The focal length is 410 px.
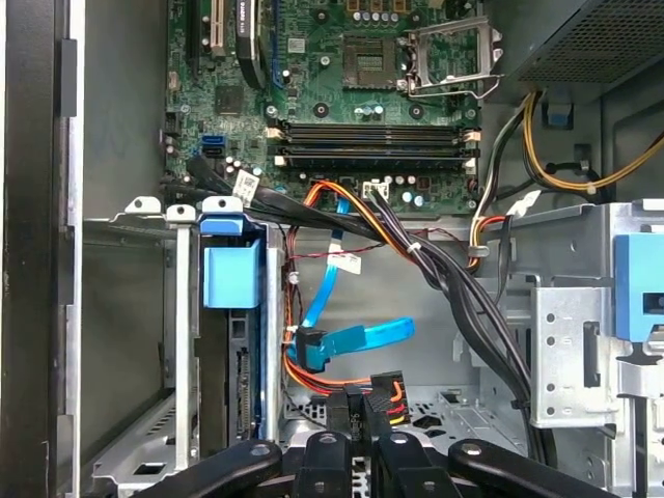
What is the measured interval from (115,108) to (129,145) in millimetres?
24

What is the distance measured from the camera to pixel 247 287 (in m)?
0.177

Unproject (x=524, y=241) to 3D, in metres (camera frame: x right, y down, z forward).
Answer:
(0.118, -0.008, 0.248)

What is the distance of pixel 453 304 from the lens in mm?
233

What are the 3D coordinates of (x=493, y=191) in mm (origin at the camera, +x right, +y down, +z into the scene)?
(127, -48, 317)

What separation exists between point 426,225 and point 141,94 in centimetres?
22.6

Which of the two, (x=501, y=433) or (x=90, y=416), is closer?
(x=90, y=416)

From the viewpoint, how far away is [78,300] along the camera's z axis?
0.166 metres

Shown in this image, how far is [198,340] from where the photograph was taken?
7.12 inches

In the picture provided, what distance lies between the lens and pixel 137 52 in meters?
0.263

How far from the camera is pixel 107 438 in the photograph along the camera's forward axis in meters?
0.205

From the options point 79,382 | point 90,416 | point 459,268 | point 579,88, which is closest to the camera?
point 79,382

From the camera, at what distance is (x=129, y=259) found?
0.264m

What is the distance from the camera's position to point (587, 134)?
33.6cm

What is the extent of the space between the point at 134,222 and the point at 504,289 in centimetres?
22.3

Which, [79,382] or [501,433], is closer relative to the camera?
[79,382]

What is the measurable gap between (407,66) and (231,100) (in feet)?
0.458
